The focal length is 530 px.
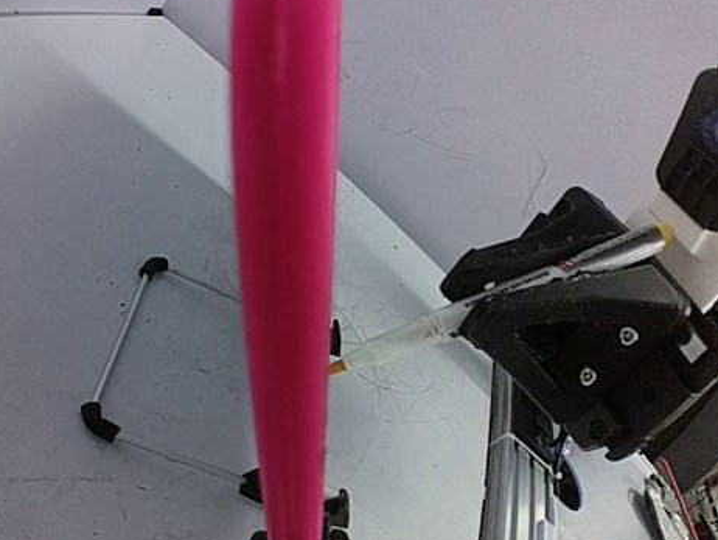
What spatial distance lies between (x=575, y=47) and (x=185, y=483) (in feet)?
2.272

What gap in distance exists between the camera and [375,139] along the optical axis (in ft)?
2.513

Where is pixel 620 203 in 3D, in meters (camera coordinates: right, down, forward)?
(0.382, -0.097, 0.705)

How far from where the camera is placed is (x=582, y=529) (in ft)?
1.835

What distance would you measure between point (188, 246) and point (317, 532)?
1.276 ft

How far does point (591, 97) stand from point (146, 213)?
0.594 metres

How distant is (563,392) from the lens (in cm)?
18.2

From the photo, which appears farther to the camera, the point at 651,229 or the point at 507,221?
the point at 507,221

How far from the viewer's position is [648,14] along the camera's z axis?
1.971 ft

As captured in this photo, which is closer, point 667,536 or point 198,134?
point 198,134

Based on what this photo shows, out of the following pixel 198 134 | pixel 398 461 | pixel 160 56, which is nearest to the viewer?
pixel 398 461

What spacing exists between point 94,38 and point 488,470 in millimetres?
665

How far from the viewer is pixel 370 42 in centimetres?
71.8

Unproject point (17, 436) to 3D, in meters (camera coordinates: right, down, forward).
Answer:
(-0.171, 0.085, 0.220)

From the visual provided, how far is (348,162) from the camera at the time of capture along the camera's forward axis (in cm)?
78.7

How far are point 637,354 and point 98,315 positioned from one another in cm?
30.1

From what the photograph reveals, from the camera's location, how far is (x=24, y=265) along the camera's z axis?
289 mm

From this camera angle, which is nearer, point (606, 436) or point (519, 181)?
point (606, 436)

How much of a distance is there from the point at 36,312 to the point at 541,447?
550 millimetres

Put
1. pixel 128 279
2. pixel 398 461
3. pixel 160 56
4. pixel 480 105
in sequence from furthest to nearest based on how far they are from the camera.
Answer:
pixel 480 105 → pixel 160 56 → pixel 398 461 → pixel 128 279

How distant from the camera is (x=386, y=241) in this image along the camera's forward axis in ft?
2.332

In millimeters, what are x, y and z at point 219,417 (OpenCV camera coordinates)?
(-89, 96, 326)

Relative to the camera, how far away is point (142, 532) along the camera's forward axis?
23.5 cm
